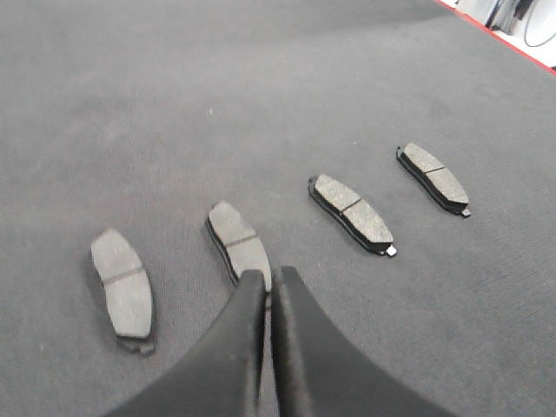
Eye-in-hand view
- Is the distance from the camera to the point at <47, 302> smaller than the distance from the camera to the point at <384, 119>?
- Yes
- How far does the point at <457, 349> lie from the point of view of this shot? Round it. Tell me briefly.
- Its depth is about 35 centimeters.
- distance camera the point at <344, 151>
Round it. Tell me briefly.
- 50 centimeters from the camera.
- depth from camera for the point at <378, 189>
Round it. Tell me briefly.
- That's 47 centimeters.
